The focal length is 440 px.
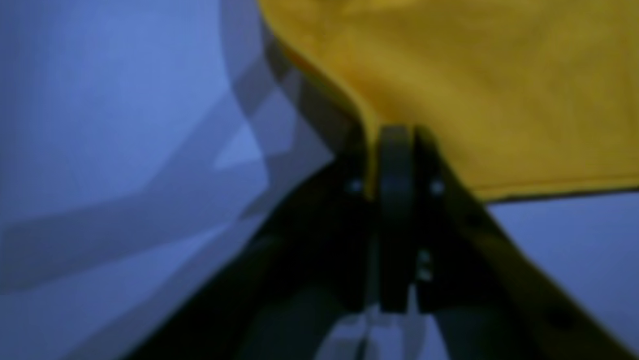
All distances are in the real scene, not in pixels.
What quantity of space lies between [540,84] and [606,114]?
2.9cm

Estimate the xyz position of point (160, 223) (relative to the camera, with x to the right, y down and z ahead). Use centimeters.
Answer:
(-4.1, 1.1, 12.3)

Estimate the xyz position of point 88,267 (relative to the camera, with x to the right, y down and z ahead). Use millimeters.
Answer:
(-57, 22, 121)

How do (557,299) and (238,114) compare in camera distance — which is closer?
(557,299)

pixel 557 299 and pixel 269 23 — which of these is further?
pixel 269 23

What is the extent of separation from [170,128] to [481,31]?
100 millimetres

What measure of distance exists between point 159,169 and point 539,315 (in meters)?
0.098

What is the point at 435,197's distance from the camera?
0.091 meters

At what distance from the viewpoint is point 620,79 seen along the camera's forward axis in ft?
0.483

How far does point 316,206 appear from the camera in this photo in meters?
0.089

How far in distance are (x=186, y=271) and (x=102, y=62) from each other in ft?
0.186

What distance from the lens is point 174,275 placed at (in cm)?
12.4

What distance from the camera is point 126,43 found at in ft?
0.390

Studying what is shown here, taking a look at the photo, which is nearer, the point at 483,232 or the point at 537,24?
the point at 483,232

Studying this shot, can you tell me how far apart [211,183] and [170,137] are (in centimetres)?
1.6

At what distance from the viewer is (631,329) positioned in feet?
0.477

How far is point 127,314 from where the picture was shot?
0.122 m

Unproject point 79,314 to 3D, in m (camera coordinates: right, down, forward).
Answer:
(-0.059, 0.034, 0.120)

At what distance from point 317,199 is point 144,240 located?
2.20 inches

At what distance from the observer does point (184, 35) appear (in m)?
0.122

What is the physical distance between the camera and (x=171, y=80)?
0.399ft
